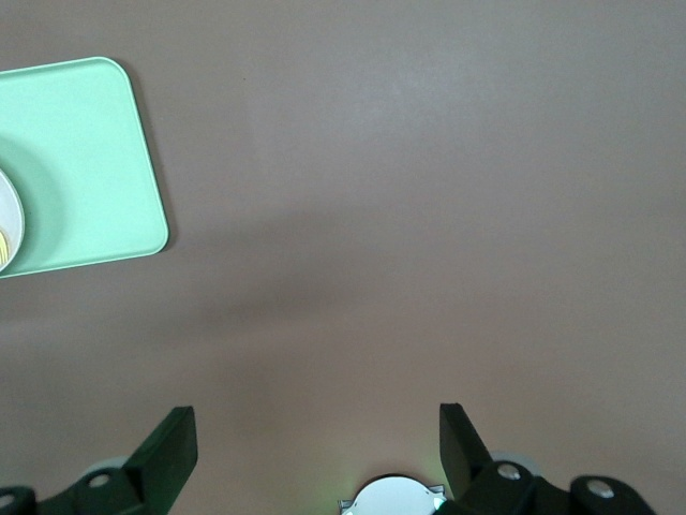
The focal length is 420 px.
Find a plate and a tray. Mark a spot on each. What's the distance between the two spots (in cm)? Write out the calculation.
Plate: pixel (11, 204), depth ≈ 57.6 cm
Tray: pixel (75, 158), depth ≈ 56.5 cm
Gap in the image plane ≈ 11.6 cm
Depth gap = 57.6 − 56.5 = 1.1 cm
Distance = √(gap in the image plane² + depth gap²) = √(11.6² + 1.1²) = 11.7 cm
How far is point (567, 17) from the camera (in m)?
0.530
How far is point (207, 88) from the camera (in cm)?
54.8
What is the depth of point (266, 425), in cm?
68.0
